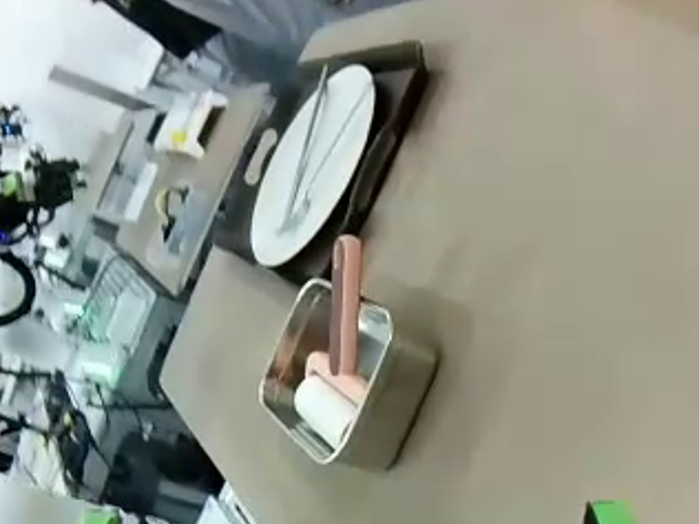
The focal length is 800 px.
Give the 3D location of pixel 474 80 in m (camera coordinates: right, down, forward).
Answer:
(0.116, -0.171, 0.736)

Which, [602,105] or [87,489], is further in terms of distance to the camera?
[87,489]

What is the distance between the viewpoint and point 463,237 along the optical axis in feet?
2.125

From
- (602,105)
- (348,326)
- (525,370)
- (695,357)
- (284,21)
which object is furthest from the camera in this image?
(284,21)

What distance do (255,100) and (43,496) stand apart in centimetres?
155.6

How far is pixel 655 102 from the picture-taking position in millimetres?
514

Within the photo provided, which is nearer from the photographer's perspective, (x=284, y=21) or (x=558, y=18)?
(x=558, y=18)

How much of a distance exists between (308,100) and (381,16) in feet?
0.475

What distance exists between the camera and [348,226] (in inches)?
31.67

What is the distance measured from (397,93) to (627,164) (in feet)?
1.225

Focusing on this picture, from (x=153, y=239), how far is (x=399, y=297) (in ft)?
5.922

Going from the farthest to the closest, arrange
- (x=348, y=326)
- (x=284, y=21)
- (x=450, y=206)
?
(x=284, y=21), (x=450, y=206), (x=348, y=326)

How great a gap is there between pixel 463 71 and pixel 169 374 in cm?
64.6

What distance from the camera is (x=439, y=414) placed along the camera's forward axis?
1.903ft

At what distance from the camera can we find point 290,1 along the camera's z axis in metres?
2.529

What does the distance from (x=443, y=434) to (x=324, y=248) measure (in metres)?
0.334

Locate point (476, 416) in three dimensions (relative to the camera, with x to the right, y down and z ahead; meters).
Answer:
(0.088, 0.107, 0.544)

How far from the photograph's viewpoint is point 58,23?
4.026 m

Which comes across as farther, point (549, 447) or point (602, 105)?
point (602, 105)

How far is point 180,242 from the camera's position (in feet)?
7.188

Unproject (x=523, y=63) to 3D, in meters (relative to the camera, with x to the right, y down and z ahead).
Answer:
(0.150, -0.175, 0.677)

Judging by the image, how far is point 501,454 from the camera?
508 mm

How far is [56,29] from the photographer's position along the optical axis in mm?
4033
